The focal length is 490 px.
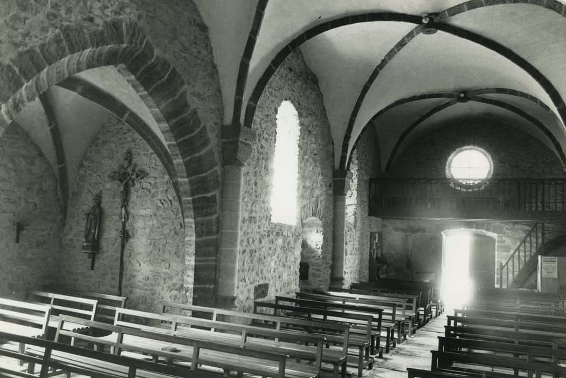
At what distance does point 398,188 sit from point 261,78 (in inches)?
395

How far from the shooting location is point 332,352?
5.74m

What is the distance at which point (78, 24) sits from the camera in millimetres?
5441

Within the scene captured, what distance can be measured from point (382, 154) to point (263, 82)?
1001cm

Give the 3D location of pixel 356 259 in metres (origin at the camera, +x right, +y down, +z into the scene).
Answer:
(2.14, 2.06, 14.33)

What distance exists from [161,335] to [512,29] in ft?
27.2

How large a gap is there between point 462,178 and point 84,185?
12122 mm

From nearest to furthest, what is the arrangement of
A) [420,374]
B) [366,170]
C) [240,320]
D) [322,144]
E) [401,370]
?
1. [420,374]
2. [401,370]
3. [240,320]
4. [322,144]
5. [366,170]

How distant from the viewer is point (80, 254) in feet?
33.5

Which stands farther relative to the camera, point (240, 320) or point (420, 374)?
point (240, 320)

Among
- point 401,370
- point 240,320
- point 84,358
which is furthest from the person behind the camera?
point 240,320

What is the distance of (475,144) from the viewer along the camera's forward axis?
17.2m

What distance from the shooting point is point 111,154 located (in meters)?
10.3

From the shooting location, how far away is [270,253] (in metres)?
9.63

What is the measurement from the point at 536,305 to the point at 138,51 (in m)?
9.27

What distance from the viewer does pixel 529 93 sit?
1205 centimetres

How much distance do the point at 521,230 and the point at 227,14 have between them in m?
12.6

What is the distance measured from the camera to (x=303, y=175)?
36.2 ft

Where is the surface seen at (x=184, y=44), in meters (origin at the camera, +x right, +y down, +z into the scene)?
(-1.46, -2.13, 7.22)

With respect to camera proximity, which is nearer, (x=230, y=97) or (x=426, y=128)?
(x=230, y=97)

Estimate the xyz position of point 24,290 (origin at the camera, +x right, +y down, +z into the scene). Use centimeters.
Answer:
(-494, 194, 936)

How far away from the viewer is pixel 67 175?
33.5ft

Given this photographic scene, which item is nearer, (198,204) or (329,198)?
(198,204)
